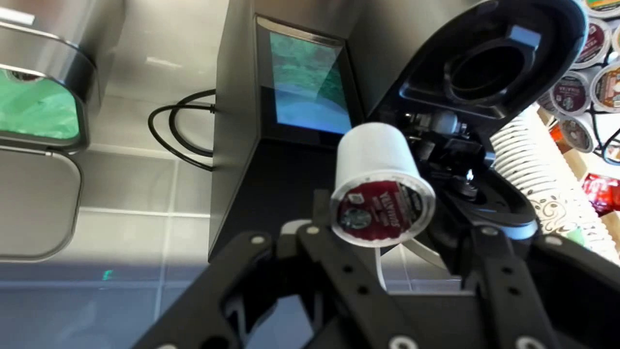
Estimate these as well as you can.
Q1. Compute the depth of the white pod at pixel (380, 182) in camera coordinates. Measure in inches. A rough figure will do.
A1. 6 in

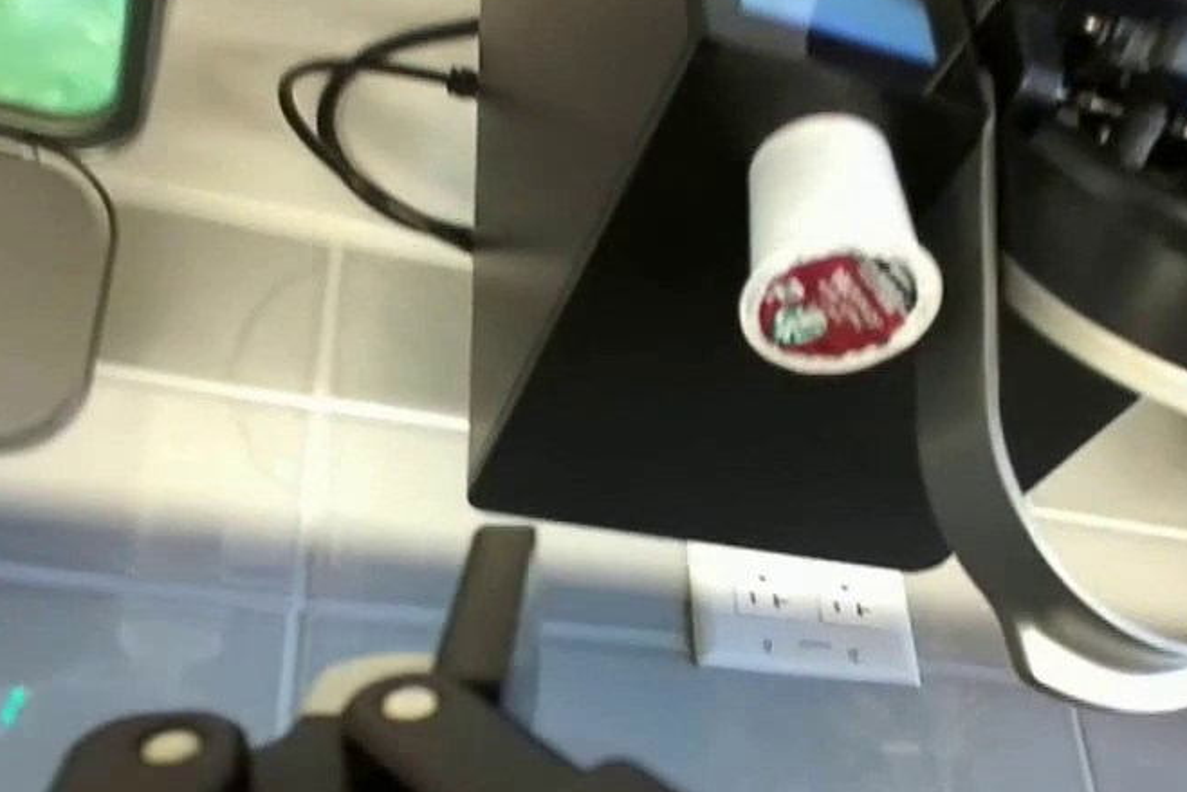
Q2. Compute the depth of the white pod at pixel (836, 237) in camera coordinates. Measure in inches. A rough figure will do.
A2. 11 in

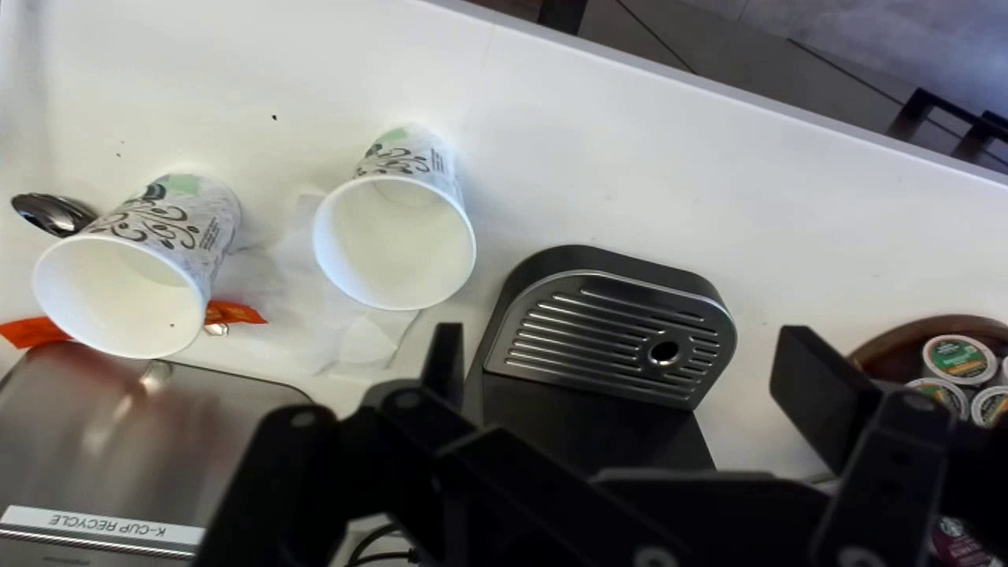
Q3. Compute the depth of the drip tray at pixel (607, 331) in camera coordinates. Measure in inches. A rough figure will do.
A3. 18 in

